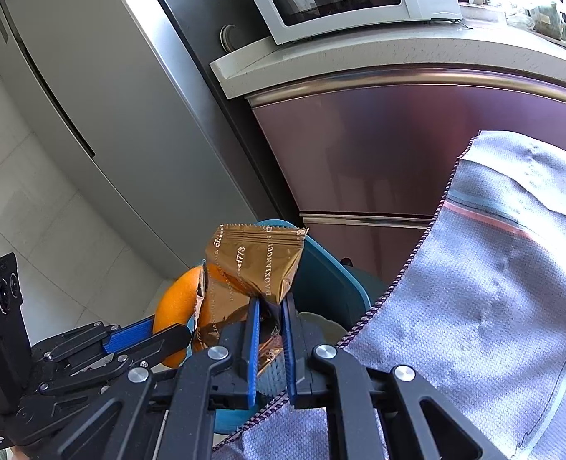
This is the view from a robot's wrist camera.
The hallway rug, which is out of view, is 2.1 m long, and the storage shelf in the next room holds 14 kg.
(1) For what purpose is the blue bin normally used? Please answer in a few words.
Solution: Holding rubbish.
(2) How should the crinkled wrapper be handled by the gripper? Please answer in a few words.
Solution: Grip it gently but securely.
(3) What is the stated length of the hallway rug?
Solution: 2.1 m
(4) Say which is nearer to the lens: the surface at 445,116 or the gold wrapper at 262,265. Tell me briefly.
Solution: Pretty sure it's the gold wrapper at 262,265.
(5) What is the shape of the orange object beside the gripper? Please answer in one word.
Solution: Round
